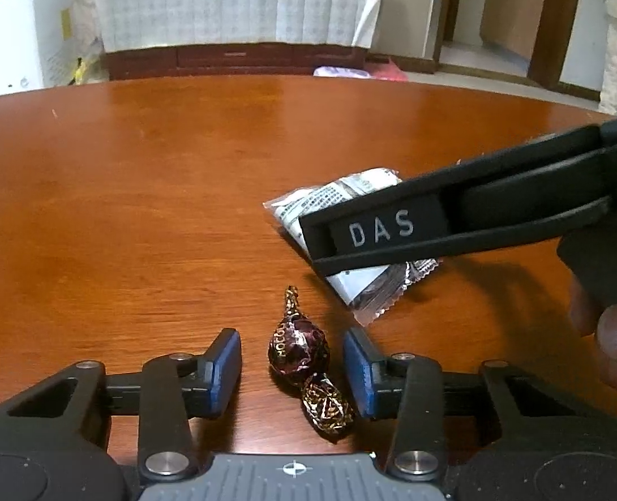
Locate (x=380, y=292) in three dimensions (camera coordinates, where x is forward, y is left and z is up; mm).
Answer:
(210, -36, -21)

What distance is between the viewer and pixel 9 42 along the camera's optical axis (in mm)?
1310

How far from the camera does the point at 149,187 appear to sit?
0.944ft

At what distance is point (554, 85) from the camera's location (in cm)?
262.5

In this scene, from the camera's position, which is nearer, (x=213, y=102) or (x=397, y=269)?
(x=397, y=269)

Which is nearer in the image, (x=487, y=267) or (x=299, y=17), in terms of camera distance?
(x=487, y=267)

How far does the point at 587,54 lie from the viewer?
2.503m

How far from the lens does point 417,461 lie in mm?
64

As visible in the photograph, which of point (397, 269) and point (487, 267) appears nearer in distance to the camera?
point (397, 269)

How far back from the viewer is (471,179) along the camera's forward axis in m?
0.112

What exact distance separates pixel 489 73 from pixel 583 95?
92.7 cm

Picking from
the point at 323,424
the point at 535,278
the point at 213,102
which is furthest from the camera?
the point at 213,102

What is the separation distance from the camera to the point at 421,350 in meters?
0.196

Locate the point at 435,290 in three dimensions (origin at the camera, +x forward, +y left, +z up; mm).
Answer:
(229, -70, -22)

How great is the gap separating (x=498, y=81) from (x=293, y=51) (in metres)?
1.557

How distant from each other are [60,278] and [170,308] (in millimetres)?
72

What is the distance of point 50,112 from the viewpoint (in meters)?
0.387

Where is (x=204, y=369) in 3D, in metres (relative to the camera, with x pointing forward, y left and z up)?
(0.108, 0.027, -0.032)

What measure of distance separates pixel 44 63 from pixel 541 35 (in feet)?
10.465

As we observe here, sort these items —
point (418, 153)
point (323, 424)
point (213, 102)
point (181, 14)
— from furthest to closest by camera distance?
point (181, 14) → point (213, 102) → point (418, 153) → point (323, 424)

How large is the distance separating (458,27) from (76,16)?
10.739ft

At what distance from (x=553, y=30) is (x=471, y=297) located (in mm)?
3176

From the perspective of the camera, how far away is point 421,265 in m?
0.213
